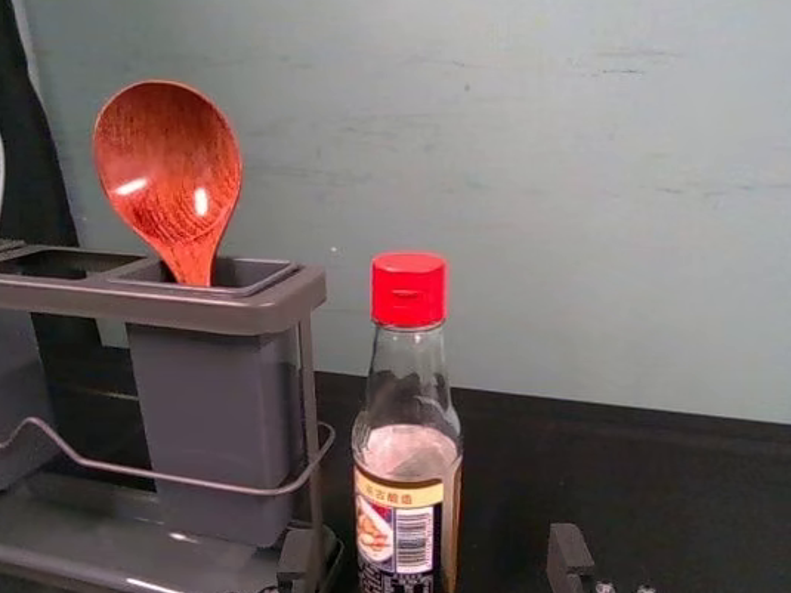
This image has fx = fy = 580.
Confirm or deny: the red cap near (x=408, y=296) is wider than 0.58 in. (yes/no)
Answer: yes
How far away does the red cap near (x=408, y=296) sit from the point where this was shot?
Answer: I'd say 21.3 cm.
